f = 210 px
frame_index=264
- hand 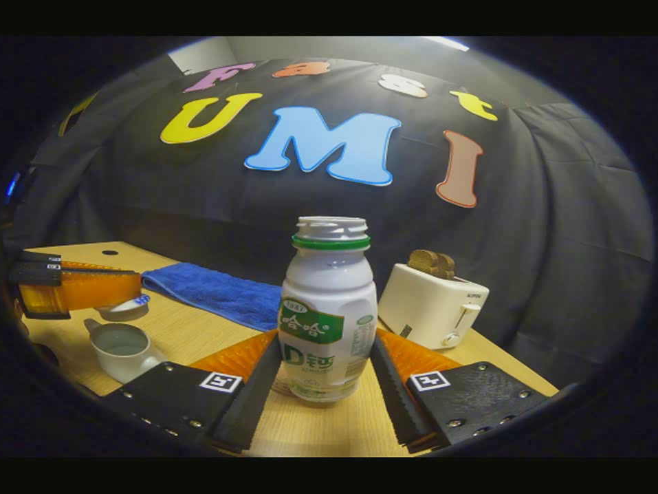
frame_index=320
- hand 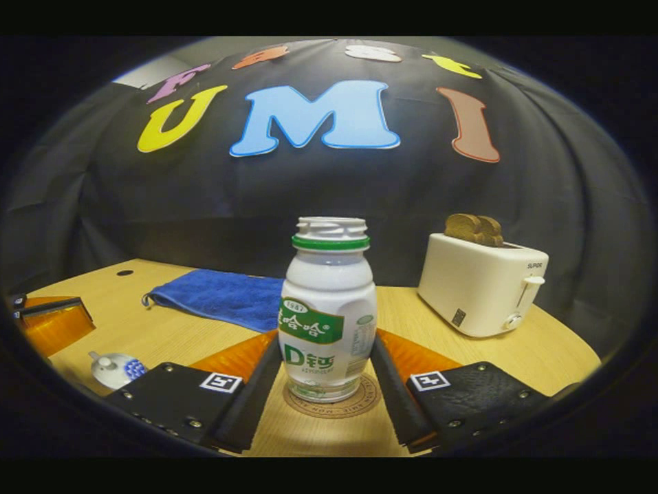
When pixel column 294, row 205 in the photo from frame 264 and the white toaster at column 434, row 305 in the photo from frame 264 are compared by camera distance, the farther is pixel column 294, row 205 in the photo from frame 264.
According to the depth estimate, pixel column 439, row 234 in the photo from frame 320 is 339 mm from the camera.
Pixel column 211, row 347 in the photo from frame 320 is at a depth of 197 mm.
